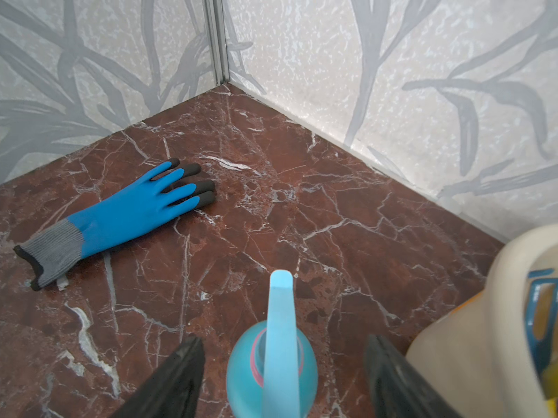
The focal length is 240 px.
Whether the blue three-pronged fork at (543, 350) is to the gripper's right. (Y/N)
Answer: Y
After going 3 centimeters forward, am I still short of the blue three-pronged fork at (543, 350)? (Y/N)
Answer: Y
